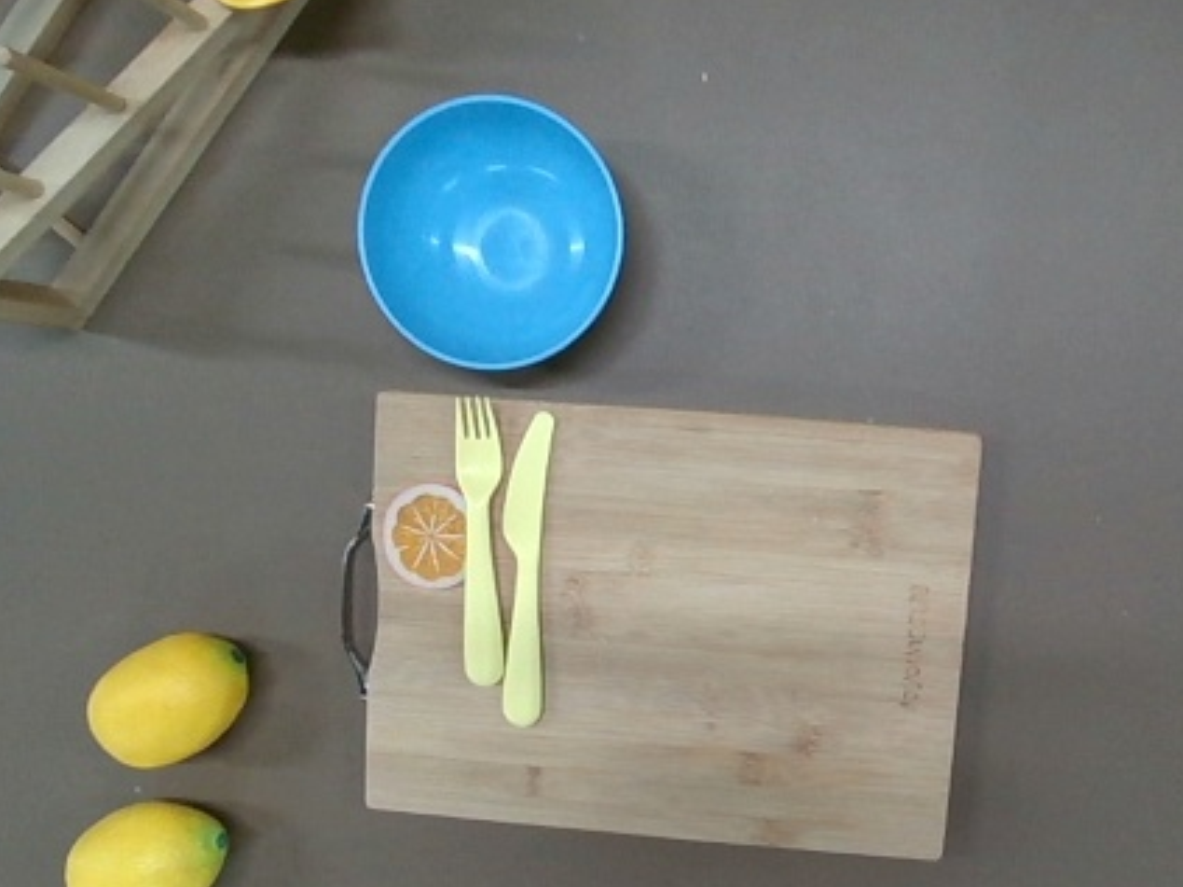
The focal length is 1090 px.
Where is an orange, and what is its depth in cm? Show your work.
Position in the image: (426, 519)
Opposite edges: (425, 485), (425, 586)
Size in the image = 586 - 485 = 101 px
Physical size ≈ 5.5 cm
Depth = focal length * physical size / size in the image = 1090 * 5.5 / 101 = 59.4 cm
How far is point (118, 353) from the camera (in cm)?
60.8
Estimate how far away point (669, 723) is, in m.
0.597
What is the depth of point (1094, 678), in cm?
59.8
